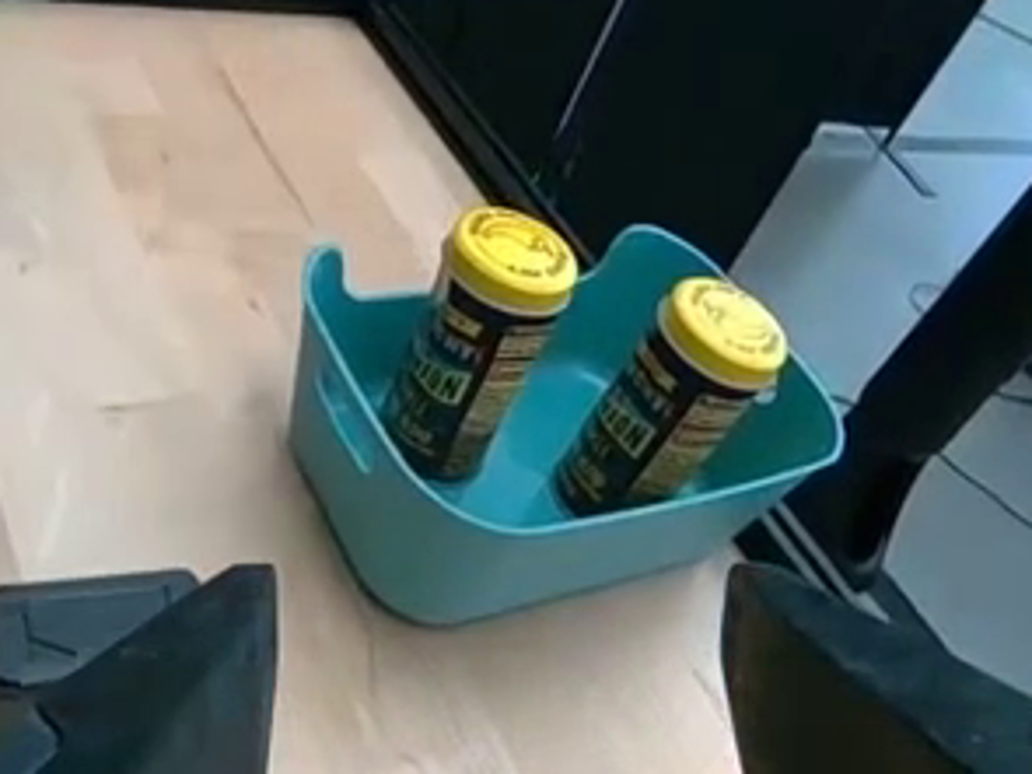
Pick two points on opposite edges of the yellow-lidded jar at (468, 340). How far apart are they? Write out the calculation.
Actual size: about 4.3 cm
Edges: (427, 318), (528, 374)
Size in the image = sqrt((528 - 427)^2 + (374 - 318)^2) = 115 px
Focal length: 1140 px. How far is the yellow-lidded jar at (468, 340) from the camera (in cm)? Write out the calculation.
Depth = focal length * actual size / size in the image = 1140 * 4.3 / 115 = 42.6 cm
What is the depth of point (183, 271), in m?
0.52
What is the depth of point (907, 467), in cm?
166.8
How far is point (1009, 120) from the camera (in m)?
3.40
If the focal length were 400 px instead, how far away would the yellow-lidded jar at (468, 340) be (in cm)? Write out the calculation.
Depth = focal length * actual size / size in the image = 400 * 4.3 / 115 = 15.0 cm
